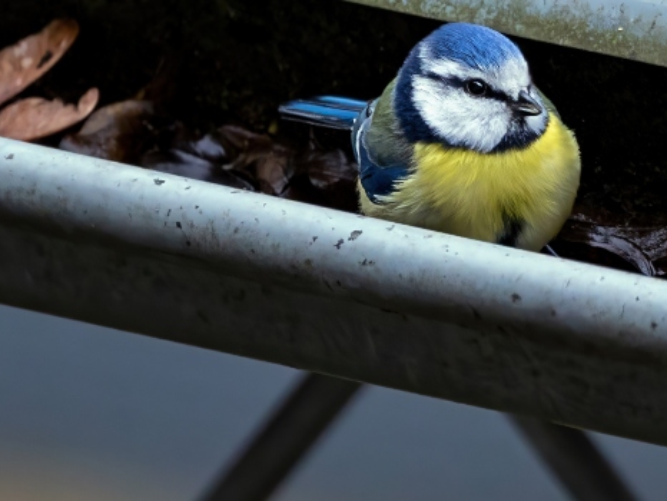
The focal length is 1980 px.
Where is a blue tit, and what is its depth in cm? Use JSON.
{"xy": [458, 143], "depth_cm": 54.4}
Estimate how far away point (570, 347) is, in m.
0.408
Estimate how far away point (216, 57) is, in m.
0.615
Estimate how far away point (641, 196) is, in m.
0.566
